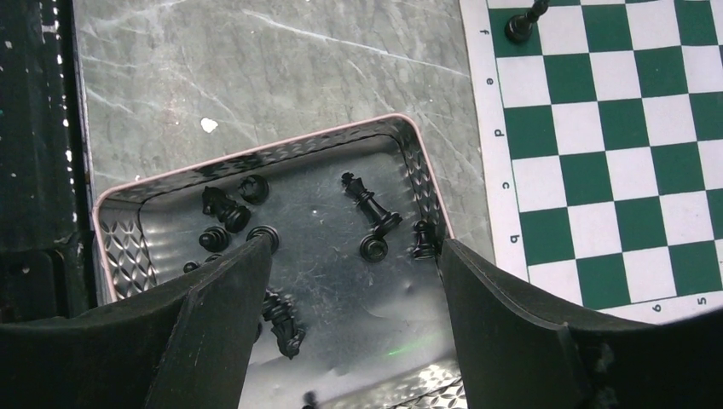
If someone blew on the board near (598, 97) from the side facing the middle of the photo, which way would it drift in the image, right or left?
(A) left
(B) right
B
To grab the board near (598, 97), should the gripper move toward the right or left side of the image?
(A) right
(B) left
A
